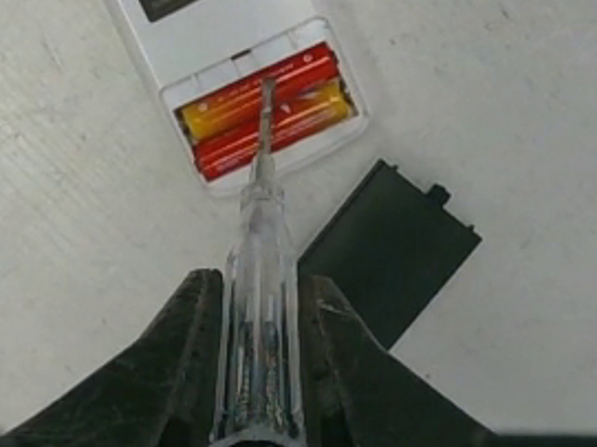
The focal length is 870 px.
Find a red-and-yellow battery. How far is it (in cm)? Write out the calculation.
Location: (232, 106)
Edges: (187, 129), (335, 61)
Apparent size = √((335 - 187)² + (129 - 61)²) = 163 px
Actual size ≈ 4.3 cm
Depth = focal length · actual size / apparent size = 870 · 4.3 / 163 = 23.0 cm
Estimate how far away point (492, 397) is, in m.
0.268
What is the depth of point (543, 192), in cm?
25.6
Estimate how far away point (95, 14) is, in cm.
23.9
